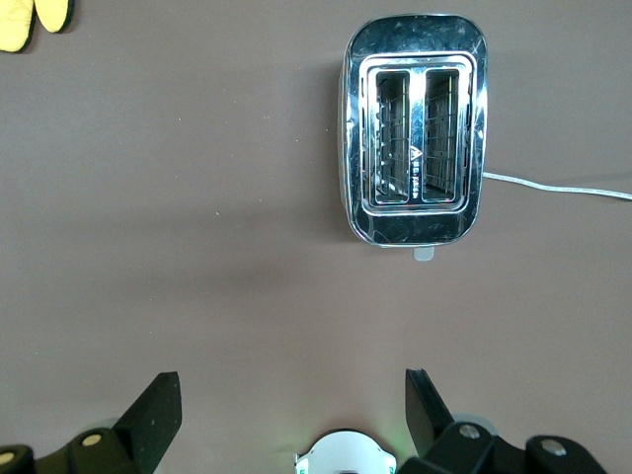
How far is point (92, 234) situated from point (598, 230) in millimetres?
825

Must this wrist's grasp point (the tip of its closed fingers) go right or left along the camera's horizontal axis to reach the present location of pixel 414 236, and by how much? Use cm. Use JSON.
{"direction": "right", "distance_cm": 12.0}

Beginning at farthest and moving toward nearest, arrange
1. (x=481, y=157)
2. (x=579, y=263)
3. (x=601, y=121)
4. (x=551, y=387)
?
(x=551, y=387) → (x=579, y=263) → (x=601, y=121) → (x=481, y=157)

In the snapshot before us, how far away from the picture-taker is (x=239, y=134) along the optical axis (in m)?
0.58

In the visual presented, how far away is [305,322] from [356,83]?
404mm

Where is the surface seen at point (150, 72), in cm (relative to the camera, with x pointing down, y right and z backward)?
(-24.7, -25.0, -56.4)

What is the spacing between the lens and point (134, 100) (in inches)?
22.56

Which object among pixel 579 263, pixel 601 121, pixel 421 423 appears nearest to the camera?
pixel 421 423

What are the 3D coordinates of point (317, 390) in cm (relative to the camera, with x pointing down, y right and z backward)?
(27.3, -0.2, -68.5)

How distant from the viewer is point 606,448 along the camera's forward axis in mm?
710

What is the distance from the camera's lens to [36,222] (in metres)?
0.61

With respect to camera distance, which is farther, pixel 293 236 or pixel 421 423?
pixel 293 236

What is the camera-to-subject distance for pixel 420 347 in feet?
2.18

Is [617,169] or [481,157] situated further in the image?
[617,169]

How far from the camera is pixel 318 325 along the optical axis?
656 mm

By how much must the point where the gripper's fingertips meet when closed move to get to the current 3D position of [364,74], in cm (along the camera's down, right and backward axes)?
(-23.1, 5.9, -23.3)

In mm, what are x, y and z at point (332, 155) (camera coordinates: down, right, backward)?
(-128, 21, -590)

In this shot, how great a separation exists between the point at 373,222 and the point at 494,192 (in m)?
0.28

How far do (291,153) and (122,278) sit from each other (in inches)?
13.88

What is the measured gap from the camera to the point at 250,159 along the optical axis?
593mm

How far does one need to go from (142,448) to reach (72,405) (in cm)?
73.9

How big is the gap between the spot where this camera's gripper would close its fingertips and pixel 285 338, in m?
0.51

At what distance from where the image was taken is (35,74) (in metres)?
0.56

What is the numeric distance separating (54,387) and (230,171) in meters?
0.52

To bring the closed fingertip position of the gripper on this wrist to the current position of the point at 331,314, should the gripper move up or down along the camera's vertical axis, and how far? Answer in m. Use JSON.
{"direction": "down", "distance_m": 0.069}

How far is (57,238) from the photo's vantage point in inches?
24.46
